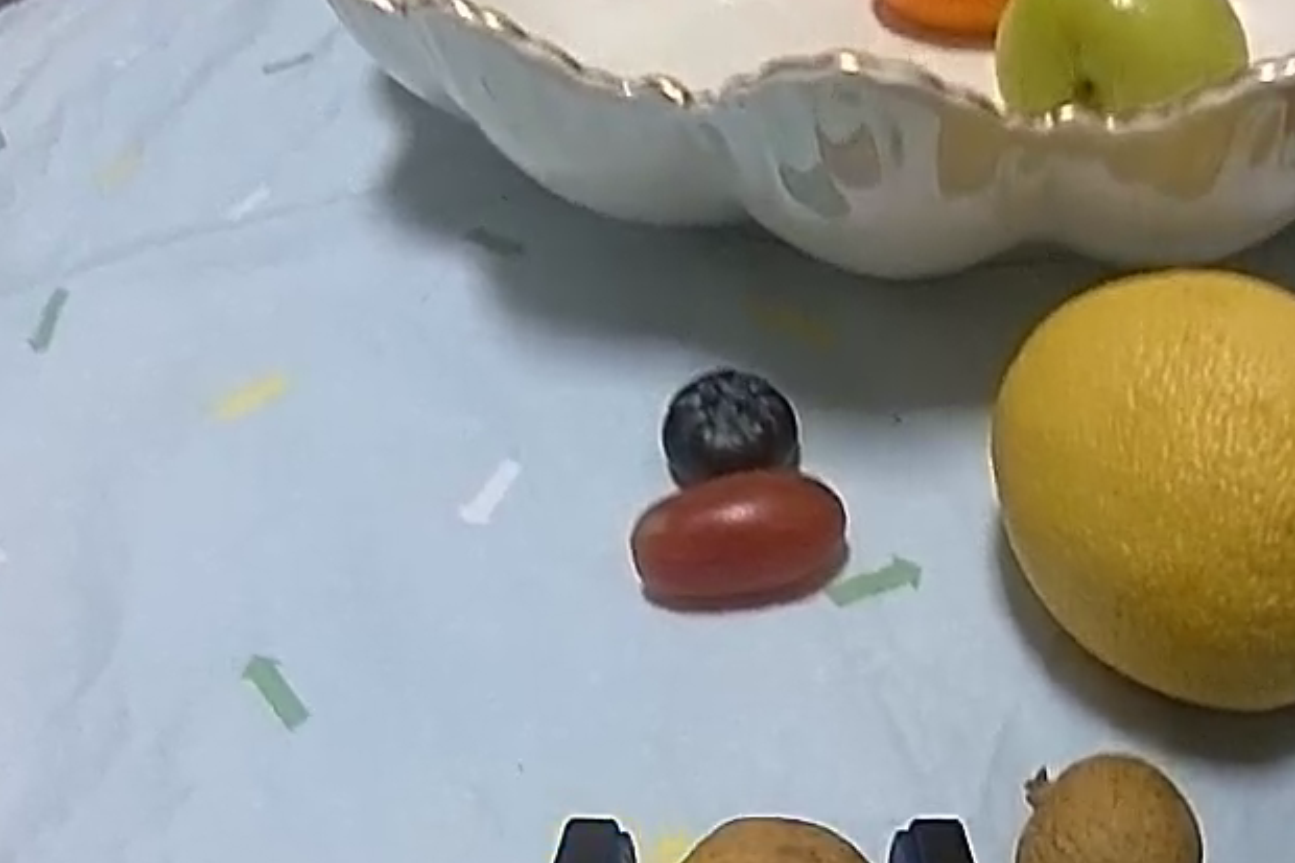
In this picture, the red cherry tomato at column 757, row 531 is positioned, with respect to the green round fruit at column 1116, row 21, to the left.
Sliding the red cherry tomato at column 757, row 531 over to the green round fruit at column 1116, row 21 would move it in the image in this vertical direction: up.
